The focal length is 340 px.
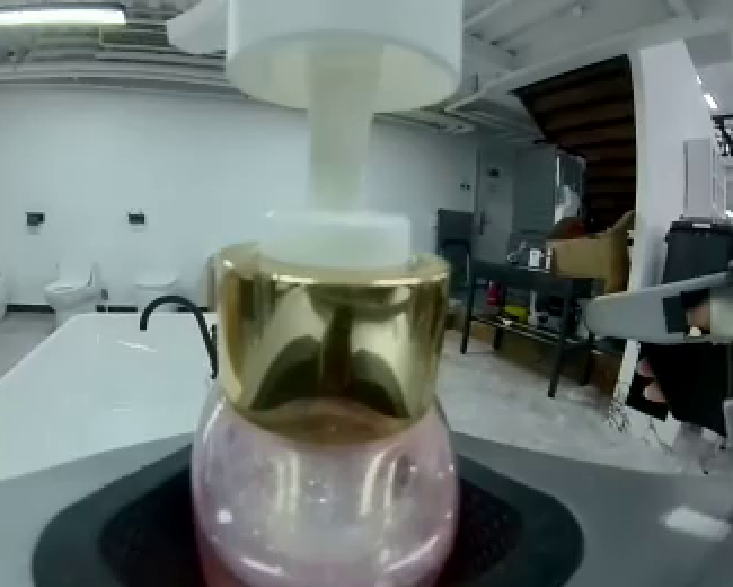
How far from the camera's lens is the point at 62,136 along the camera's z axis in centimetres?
252.6

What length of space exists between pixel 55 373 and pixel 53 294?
2.157m

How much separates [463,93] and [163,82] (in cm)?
347.2

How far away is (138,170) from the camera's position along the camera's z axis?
3017 mm

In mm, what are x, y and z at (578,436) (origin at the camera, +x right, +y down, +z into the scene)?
(1290, 866, 1888)

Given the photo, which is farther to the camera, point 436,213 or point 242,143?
point 436,213

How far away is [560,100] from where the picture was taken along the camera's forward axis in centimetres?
331.2

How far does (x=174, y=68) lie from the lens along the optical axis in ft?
8.410

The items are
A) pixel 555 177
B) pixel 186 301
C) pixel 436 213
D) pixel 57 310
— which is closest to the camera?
pixel 186 301

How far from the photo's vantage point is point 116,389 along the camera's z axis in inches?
56.24

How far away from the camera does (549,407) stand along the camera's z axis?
2.265 meters

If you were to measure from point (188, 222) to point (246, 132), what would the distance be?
4.091ft

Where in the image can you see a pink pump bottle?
(323, 509)

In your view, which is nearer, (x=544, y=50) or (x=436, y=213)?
(x=544, y=50)

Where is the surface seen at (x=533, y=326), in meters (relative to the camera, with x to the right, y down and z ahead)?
(1.465, 0.296, 2.926)

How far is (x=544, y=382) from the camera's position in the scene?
2677mm

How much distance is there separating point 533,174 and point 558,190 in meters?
0.321

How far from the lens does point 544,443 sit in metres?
1.821
